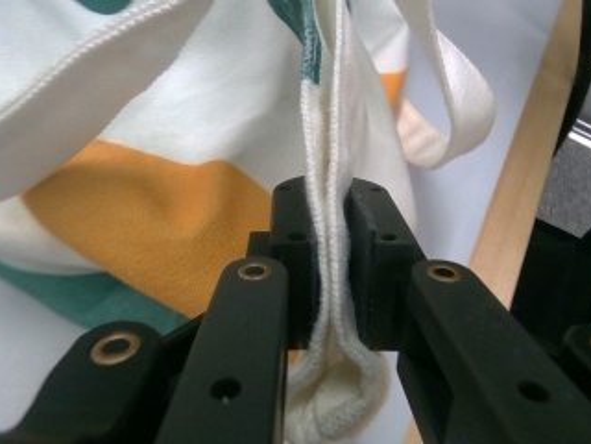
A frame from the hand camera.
- the point at (24, 389) further from lens than the point at (309, 332)
Yes or no?
- Yes
- depth of the point at (566, 19)
- 30.5 cm
- the depth at the point at (490, 47)?
- 27.6 cm
